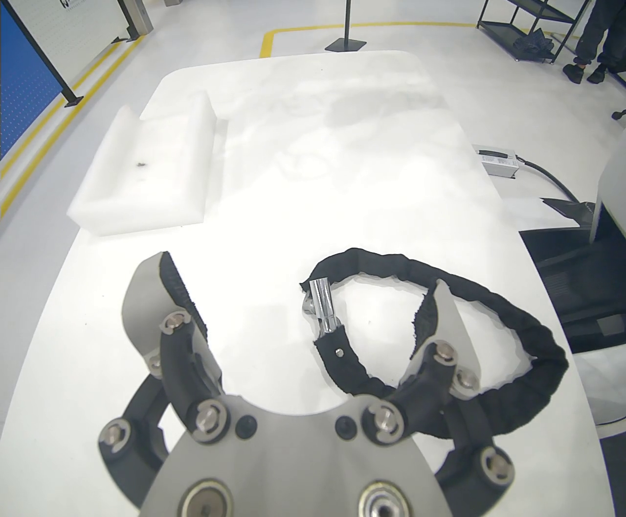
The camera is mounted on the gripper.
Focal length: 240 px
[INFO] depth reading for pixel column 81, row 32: 1909 mm
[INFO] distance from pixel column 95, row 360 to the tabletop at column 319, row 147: 404 mm
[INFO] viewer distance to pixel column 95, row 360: 235 mm
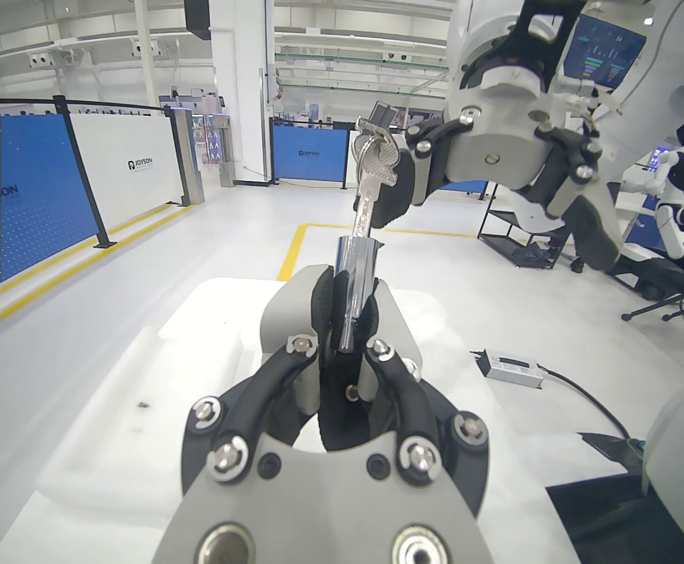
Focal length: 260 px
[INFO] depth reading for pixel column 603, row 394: 1160 mm
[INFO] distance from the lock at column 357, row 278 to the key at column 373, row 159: 60 mm
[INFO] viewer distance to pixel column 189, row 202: 3554 mm
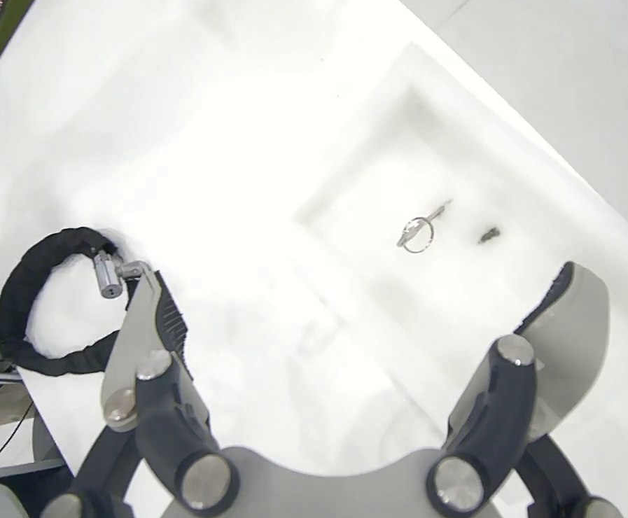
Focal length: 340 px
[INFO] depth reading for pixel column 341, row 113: 272 mm
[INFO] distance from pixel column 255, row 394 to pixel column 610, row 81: 953 mm
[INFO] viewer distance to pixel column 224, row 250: 321 mm
